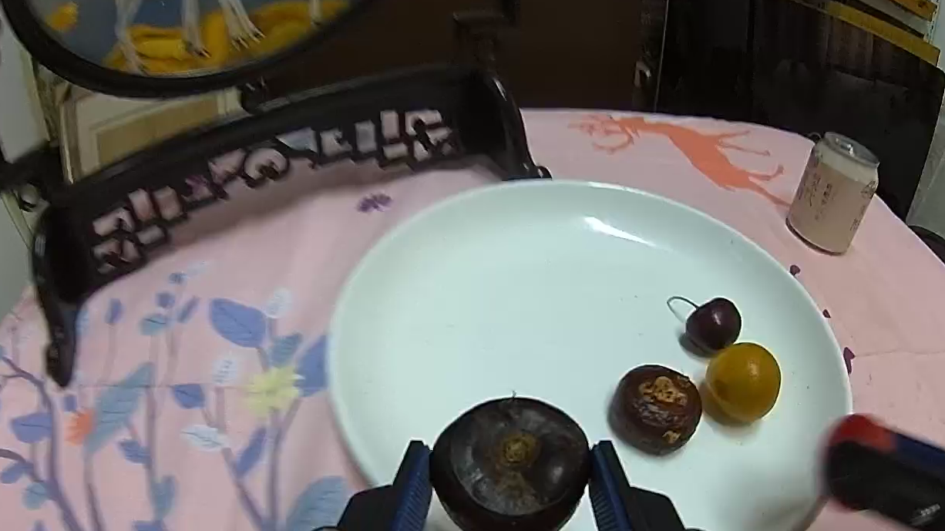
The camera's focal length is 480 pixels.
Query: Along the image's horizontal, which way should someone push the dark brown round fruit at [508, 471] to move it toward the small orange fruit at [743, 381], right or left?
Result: Right.
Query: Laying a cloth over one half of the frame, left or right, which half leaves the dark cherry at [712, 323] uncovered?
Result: Left.
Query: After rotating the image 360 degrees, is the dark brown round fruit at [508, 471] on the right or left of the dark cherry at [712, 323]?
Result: Left.
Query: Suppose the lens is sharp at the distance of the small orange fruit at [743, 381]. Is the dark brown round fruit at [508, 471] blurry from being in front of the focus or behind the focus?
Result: In front of the focus.
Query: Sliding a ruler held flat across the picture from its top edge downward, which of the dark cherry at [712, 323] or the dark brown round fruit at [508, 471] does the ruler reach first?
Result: The dark cherry.
